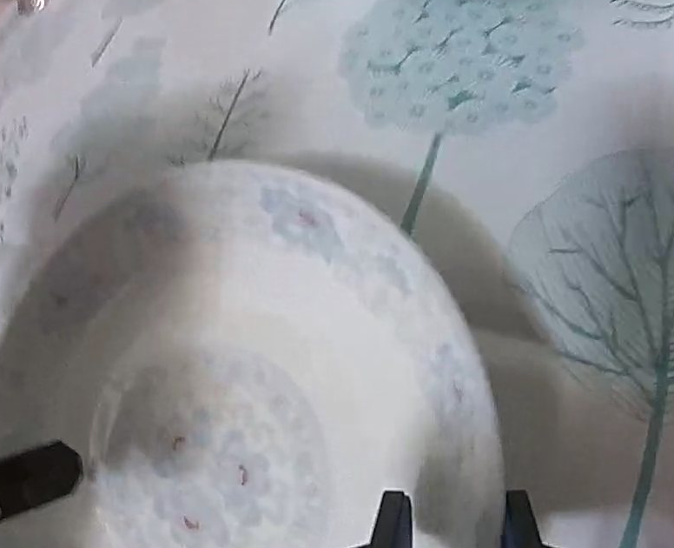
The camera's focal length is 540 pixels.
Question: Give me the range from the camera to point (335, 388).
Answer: 14.6 cm

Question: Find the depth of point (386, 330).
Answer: 13.7 cm

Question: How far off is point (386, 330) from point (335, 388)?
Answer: 2.3 cm

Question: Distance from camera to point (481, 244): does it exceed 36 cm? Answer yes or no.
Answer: no

